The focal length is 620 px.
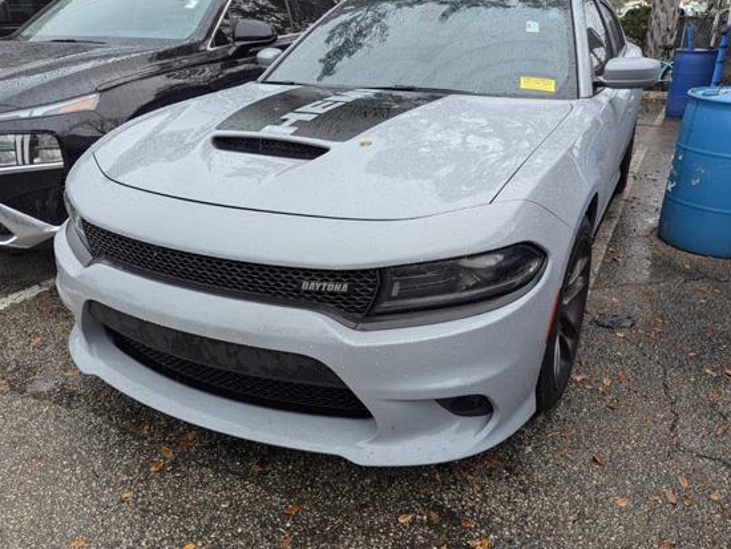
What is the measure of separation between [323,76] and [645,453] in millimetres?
2330

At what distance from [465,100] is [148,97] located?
2.04 metres

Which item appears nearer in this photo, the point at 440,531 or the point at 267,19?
the point at 440,531

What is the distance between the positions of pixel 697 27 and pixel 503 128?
43.5ft

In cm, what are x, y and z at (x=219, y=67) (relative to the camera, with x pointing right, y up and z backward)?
(-103, 147, -432)

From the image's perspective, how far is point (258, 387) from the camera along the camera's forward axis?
2.04 m

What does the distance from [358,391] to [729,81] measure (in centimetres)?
1105

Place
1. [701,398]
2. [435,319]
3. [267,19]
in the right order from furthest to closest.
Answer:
[267,19]
[701,398]
[435,319]

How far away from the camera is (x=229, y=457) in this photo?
7.69ft

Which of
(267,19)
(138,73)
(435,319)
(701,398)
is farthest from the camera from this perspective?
(267,19)

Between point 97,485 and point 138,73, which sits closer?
point 97,485

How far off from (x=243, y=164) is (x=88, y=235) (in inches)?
25.0

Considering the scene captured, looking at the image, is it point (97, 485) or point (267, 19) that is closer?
point (97, 485)

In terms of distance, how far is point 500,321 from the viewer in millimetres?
1808

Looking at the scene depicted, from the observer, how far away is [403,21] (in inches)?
132

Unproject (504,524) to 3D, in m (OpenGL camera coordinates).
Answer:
(0.46, -0.83, -2.08)

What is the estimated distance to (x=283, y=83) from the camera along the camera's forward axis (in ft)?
10.9

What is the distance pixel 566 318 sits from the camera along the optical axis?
8.19 ft

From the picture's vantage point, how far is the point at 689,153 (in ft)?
13.8

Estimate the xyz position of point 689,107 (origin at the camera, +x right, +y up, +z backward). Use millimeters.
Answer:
(2181, 1130, -4178)

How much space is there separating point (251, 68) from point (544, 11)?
7.51ft

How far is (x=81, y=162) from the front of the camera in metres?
2.47

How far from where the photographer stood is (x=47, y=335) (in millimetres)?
3163
